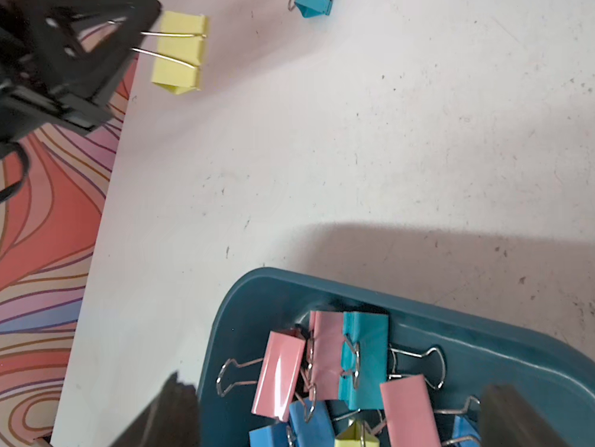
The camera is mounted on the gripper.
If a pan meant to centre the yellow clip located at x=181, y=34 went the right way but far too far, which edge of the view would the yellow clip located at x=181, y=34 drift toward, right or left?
Right

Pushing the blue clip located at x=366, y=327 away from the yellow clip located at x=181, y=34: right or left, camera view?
Right

